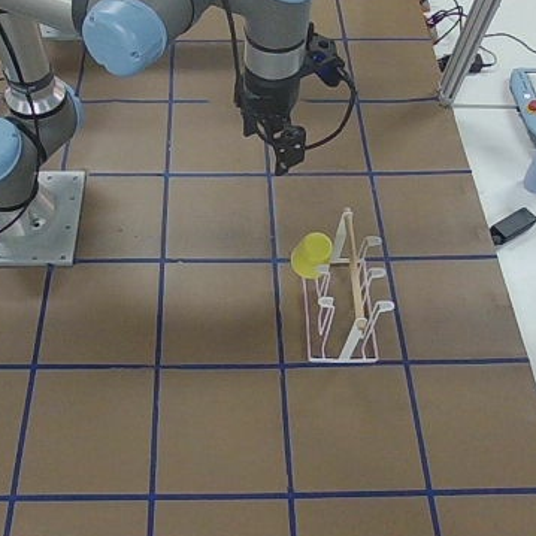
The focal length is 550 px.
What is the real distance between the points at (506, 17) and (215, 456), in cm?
162.0
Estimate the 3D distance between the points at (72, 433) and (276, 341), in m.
0.422
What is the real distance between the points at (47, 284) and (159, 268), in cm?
23.6
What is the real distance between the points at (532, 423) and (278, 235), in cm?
60.6
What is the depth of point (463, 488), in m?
0.947
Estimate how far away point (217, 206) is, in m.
1.254
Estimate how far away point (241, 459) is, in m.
0.976
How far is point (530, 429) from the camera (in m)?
0.996
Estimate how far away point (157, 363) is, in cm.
106.3
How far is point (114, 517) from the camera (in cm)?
92.9
